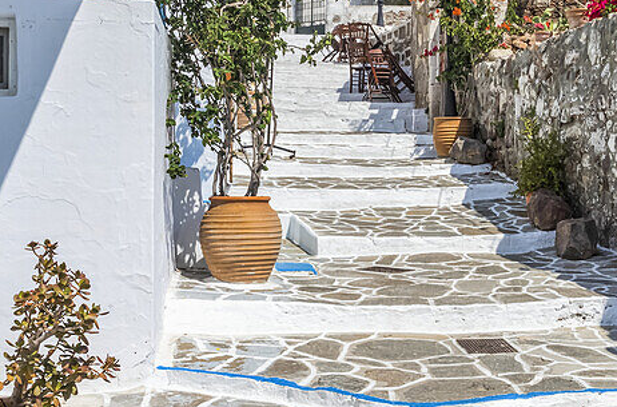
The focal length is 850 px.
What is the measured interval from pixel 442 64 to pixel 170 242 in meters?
7.92

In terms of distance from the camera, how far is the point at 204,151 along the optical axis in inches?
308

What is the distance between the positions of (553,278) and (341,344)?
2.28m

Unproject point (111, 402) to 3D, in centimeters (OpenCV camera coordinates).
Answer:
(-105, 110, 489)

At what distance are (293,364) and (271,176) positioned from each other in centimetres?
519

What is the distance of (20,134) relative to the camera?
5.01 metres

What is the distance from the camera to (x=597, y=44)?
810 centimetres

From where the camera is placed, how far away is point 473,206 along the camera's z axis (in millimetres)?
9787

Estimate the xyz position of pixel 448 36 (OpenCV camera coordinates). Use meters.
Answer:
(2.16, -2.56, 13.00)

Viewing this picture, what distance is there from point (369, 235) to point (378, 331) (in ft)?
7.72

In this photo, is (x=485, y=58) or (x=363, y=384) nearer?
(x=363, y=384)

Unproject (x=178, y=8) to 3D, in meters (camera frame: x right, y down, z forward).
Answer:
(-0.94, -1.45, 6.69)

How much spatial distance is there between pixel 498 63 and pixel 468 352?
6.64 metres

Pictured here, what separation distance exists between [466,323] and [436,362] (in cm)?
84

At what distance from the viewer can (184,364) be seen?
5436mm

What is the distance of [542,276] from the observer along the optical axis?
7.18m

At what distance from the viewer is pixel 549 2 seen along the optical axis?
14078 millimetres

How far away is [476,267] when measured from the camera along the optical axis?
7.62 metres

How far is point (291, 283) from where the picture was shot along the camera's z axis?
6978 millimetres
